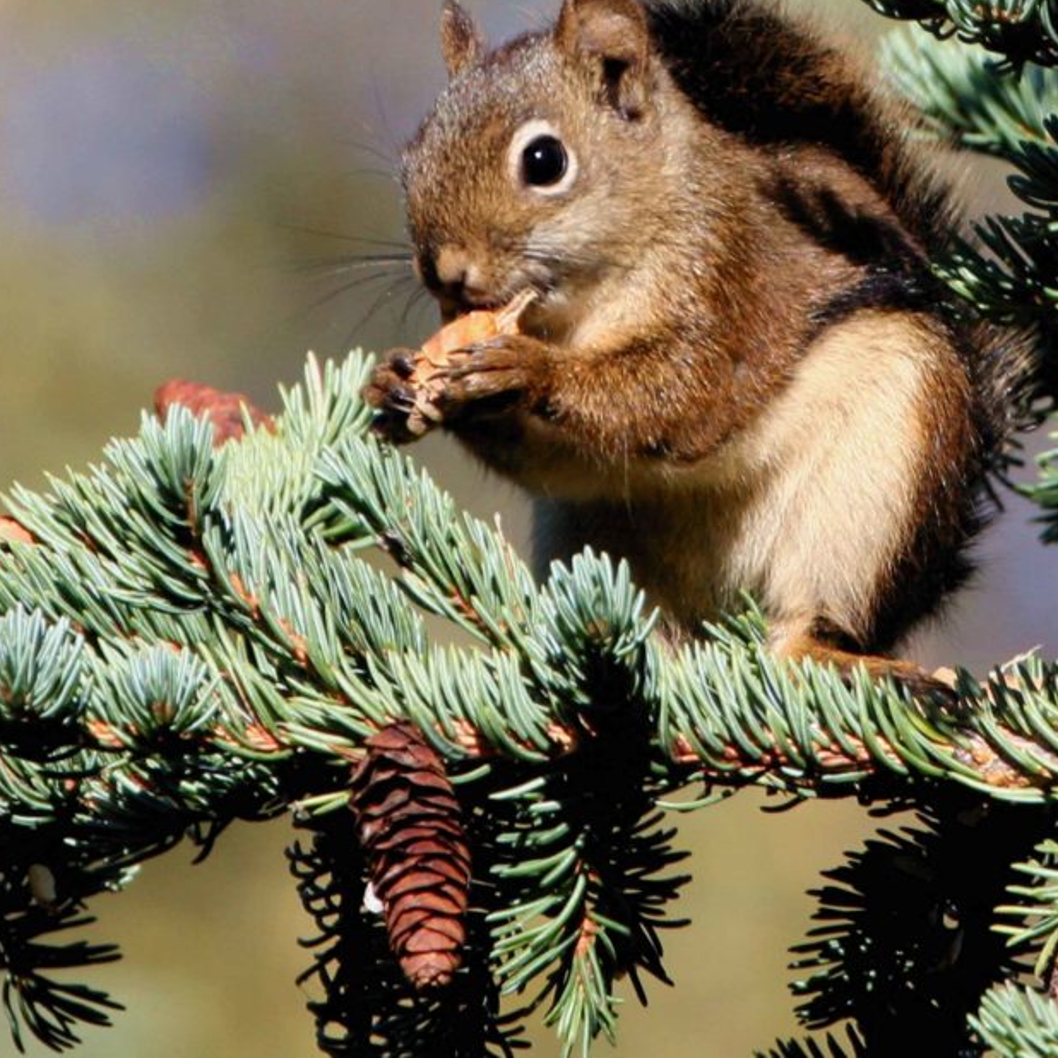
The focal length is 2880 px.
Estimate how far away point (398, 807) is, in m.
0.53
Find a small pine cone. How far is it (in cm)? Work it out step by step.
Location: (415, 851)
Opposite edges: (391, 726), (439, 985)
Span in pixels = sqrt((439 - 391)**2 + (985 - 726)**2) = 263 px
Physical span ~ 4.8 cm
Distance = focal length * physical span / span in pixels = 2880 * 4.8 / 263 = 52.6 cm
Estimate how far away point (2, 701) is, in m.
0.51
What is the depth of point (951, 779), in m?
0.55
